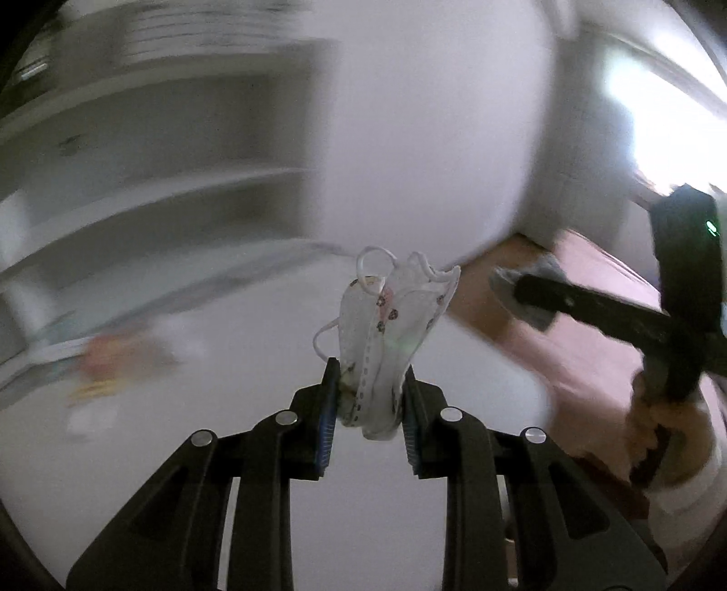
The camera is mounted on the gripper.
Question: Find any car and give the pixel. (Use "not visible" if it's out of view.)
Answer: not visible

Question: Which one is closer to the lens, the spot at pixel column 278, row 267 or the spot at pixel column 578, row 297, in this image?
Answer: the spot at pixel column 578, row 297

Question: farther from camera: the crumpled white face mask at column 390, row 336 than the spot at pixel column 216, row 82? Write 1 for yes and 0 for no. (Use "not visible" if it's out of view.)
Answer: 0

